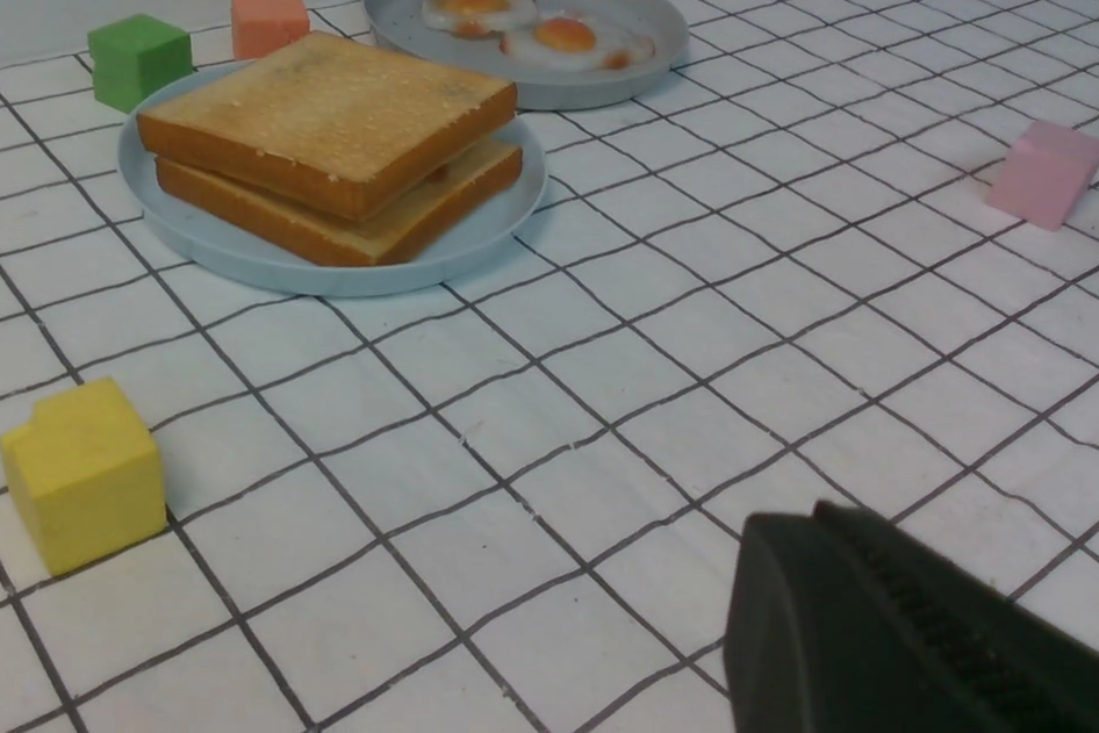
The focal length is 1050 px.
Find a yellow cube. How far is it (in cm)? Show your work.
Location: (83, 464)
Opposite edges: (51, 397), (118, 549)
Apparent span = √((118 - 51)² + (549 - 397)²) = 166 px
True span ≈ 4.9 cm
Distance = focal length × true span / apparent span = 1050 × 4.9 / 166 = 31.0 cm
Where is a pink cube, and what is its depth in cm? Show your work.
Location: (1053, 159)
Opposite edges: (1022, 217), (1069, 129)
Apparent span = √((1069 - 1022)² + (217 - 129)²) = 100 px
True span ≈ 5.1 cm
Distance = focal length × true span / apparent span = 1050 × 5.1 / 100 = 53.5 cm
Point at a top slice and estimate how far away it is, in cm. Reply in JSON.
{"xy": [330, 124], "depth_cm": 43.9}
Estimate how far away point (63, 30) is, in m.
0.564
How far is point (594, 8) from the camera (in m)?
0.673
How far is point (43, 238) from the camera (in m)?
0.437
